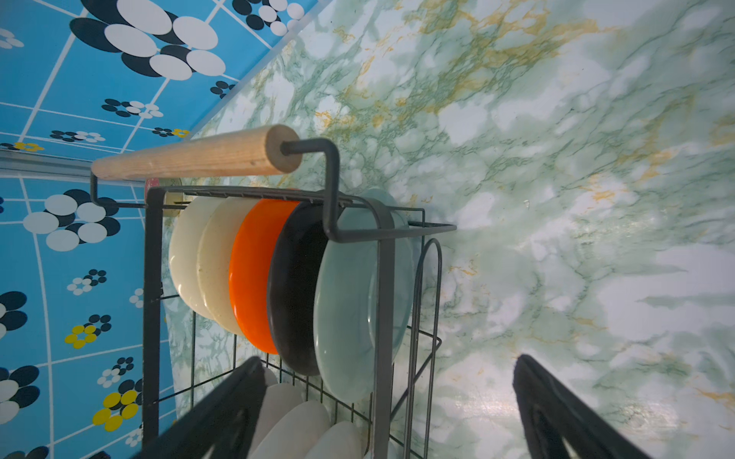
greater camera distance (the spot at (642, 206), the spot at (525, 396)): The spot at (642, 206).
measured depth of the spot at (85, 395): 56.3 centimeters.
estimated depth of the spot at (559, 246): 21.4 centimeters.
foreground pick, the spot at (266, 65) vs the spot at (132, 137): The spot at (266, 65).
true distance the spot at (569, 295) to the spot at (559, 246): 3.8 centimeters.
camera-to-spot at (569, 295) distance: 21.1 centimeters.
